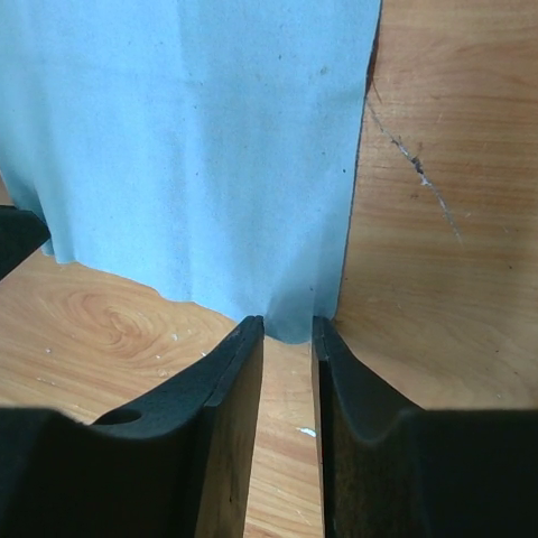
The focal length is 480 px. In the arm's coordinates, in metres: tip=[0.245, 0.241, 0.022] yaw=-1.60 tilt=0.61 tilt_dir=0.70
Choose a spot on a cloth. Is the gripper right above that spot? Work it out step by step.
Cloth: pixel (173, 147)
Going straight down, the gripper lands at: (293, 322)
Gap right in the image ≈ -0.039 m
Gap up in the image ≈ 0.053 m
Image right, in the arm's axes = (cos(yaw), sin(yaw)) = (cos(-1.60), sin(-1.60)) = (-0.029, -1.000)
Image up, in the arm's axes = (-sin(yaw), cos(yaw)) = (1.000, -0.029)
Move = gap right × image right + gap up × image up = -0.039 × (-0.029, -1.000) + 0.053 × (1.000, -0.029) = (0.054, 0.037) m
Goal = tip + move = (0.245, 0.241) + (0.054, 0.037) = (0.299, 0.278) m
Distance to move = √(0.054² + 0.037²) = 0.065 m
Lined up (within 0.02 m)? 0.065 ≥ 0.02, so no
